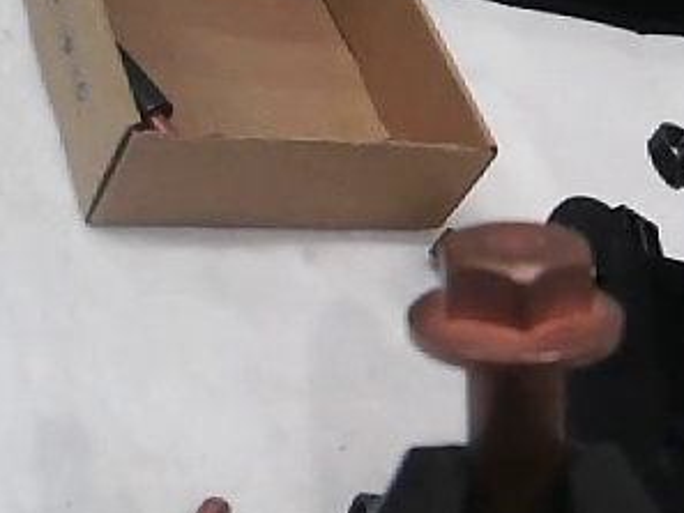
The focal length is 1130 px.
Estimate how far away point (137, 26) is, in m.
0.459
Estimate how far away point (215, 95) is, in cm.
45.7
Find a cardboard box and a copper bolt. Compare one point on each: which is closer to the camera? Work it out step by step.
Cardboard box: pixel (279, 185), depth: about 40.9 cm
Copper bolt: pixel (514, 320), depth: about 10.0 cm
Comparison: 10.0 < 40.9
Answer: copper bolt
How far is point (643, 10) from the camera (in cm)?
76.4
